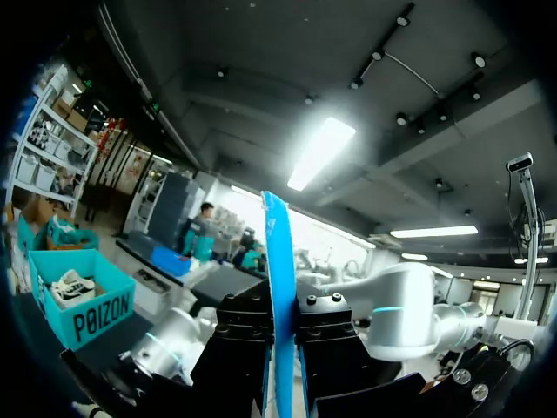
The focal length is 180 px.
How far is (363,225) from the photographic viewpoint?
488.2cm

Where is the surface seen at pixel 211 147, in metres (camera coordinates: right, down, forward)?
(-1.847, -1.685, 4.223)

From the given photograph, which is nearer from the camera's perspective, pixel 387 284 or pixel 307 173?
pixel 387 284

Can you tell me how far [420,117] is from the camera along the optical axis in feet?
4.872

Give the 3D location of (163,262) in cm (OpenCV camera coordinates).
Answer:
(-96.5, 39.1, 121.1)

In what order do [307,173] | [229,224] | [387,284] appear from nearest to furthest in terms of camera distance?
[387,284] < [307,173] < [229,224]

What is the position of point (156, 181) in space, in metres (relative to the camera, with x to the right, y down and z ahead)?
(-2.810, -0.711, 3.313)

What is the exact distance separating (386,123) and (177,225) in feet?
8.805

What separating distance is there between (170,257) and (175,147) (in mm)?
3963

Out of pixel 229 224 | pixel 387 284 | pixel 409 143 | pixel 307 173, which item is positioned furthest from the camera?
pixel 229 224

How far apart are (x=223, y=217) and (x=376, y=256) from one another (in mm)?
4682

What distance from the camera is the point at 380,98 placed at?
158.3cm

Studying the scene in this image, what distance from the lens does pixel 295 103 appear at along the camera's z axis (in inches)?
88.88

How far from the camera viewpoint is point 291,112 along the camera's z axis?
2.405 metres

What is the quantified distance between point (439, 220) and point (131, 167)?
675.3 cm

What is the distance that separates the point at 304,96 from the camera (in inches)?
81.55

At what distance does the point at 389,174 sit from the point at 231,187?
4.176m

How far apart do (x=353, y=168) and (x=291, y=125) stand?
1330 mm

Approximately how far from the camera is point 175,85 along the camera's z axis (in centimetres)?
207.8

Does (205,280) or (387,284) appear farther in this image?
(205,280)

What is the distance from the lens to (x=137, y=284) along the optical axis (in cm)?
106.8

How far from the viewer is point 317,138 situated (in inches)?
74.79

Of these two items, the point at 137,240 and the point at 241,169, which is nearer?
the point at 137,240
